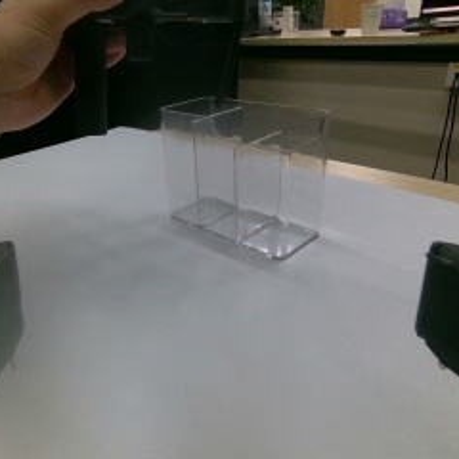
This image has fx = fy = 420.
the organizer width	0.13 m.
